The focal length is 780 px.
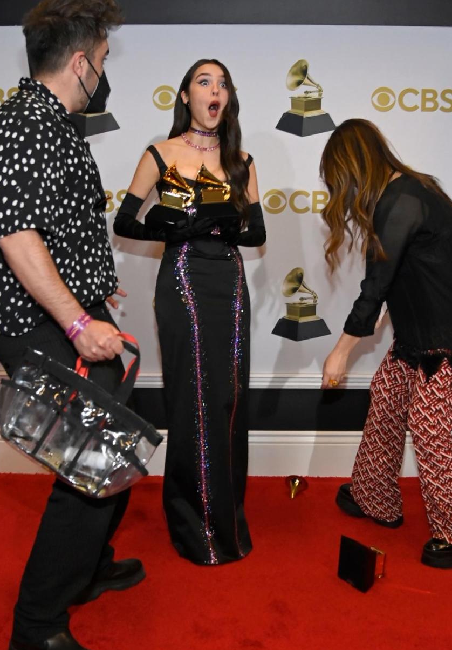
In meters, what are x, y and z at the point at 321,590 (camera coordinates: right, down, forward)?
(0.32, 0.89, 2.63)

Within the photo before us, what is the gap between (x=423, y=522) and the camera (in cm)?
318

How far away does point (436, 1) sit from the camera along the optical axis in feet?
11.5

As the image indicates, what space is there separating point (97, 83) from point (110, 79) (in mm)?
1473

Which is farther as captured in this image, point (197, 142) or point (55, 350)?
point (197, 142)

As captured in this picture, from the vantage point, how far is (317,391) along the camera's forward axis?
375 centimetres

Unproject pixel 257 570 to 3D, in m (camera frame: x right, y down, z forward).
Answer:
(0.11, 0.87, 2.78)

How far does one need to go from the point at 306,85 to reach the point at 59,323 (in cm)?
208

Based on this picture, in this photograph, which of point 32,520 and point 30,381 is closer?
point 30,381

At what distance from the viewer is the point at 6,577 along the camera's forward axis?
8.86ft

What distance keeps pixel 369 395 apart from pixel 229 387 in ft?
3.81

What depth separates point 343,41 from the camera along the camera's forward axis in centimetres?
352

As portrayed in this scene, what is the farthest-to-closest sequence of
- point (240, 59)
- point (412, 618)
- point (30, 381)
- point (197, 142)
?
1. point (240, 59)
2. point (197, 142)
3. point (412, 618)
4. point (30, 381)

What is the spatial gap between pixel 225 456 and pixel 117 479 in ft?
3.15

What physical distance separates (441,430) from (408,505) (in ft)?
2.59

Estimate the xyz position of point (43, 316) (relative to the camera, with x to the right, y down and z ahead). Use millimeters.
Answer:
(-467, -23, 2005)

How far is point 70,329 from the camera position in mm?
1886

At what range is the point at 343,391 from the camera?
3.75m

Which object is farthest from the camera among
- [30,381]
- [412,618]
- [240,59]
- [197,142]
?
[240,59]

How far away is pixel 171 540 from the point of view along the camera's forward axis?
2.96 metres

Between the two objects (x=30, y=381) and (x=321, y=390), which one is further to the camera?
(x=321, y=390)

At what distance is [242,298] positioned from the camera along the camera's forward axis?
2.89m

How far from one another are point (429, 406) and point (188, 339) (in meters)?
0.87
